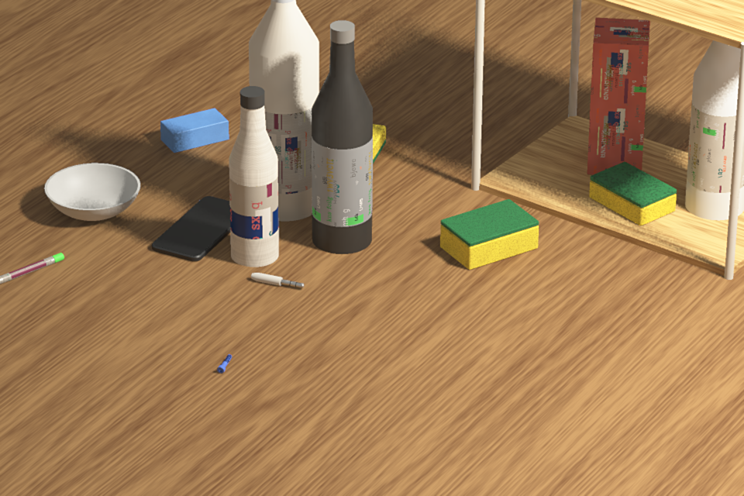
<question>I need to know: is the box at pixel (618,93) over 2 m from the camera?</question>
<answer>yes</answer>
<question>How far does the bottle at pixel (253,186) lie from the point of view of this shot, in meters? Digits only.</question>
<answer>3.85</answer>
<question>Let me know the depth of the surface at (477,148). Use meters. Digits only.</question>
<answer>4.04</answer>
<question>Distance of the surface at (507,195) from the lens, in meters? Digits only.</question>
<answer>4.05</answer>
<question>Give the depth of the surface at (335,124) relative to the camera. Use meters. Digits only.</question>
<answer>3.84</answer>
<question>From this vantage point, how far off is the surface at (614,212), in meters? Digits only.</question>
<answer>4.01</answer>
